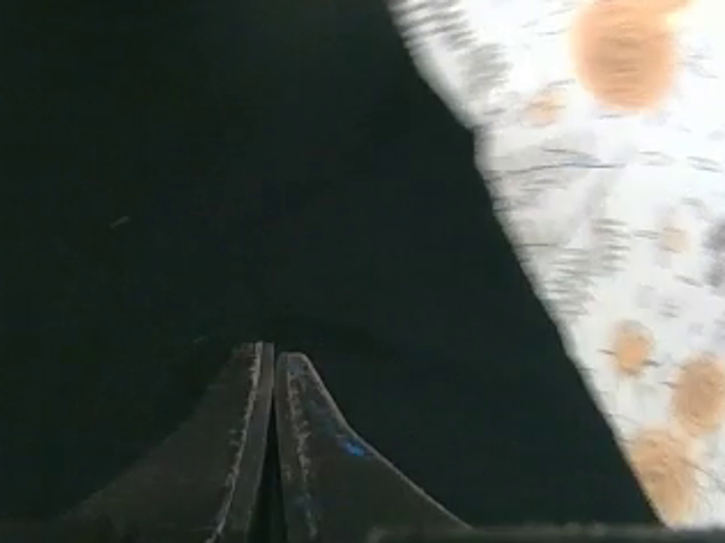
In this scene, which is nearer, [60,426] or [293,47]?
[60,426]

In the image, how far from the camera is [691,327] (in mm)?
376

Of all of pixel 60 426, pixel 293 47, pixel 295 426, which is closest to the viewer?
pixel 295 426

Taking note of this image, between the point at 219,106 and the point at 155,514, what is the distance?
0.793 feet

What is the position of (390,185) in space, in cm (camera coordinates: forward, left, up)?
(32.7, -0.9, 3.1)

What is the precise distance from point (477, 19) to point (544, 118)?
0.046m

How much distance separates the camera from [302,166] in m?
0.316

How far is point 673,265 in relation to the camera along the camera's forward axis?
0.373 meters

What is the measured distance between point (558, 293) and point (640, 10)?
118mm

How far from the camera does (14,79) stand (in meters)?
0.282

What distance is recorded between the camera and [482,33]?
0.343 m

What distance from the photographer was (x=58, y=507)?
11.36 inches

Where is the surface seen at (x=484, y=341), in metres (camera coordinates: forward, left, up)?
(0.340, -0.044, -0.026)

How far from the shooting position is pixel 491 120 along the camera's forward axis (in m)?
0.345

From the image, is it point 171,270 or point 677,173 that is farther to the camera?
point 677,173

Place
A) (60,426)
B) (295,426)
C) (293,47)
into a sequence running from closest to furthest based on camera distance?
(295,426) < (60,426) < (293,47)

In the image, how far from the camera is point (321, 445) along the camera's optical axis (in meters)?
0.100

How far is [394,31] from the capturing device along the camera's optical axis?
329 mm

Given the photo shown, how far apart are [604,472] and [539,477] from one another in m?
0.028

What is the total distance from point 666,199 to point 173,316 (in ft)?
0.664

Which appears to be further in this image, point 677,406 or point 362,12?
point 677,406

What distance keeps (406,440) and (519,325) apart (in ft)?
0.201

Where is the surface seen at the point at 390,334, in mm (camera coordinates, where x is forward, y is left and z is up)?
(327, -9, -23)
